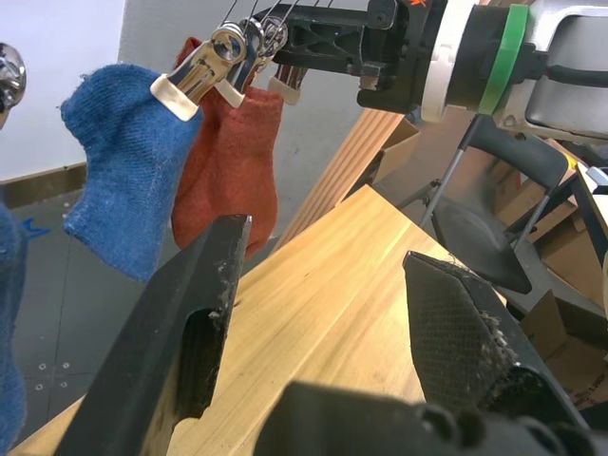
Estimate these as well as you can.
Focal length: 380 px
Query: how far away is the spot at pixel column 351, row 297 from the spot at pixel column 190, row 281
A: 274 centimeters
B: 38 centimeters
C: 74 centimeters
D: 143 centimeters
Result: B
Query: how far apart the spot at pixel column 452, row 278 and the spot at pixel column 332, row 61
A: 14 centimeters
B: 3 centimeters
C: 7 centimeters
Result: A
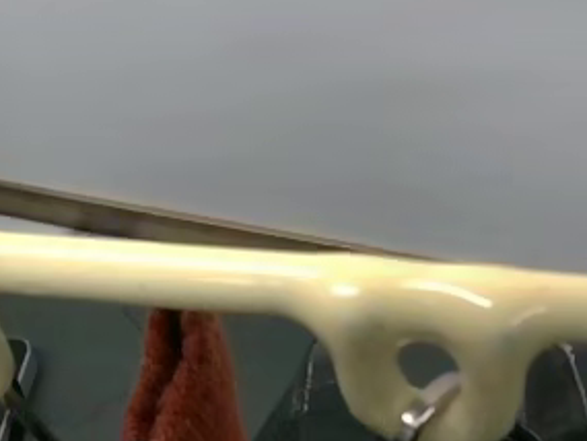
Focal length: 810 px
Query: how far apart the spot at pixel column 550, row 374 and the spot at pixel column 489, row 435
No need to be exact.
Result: 1 centimeter
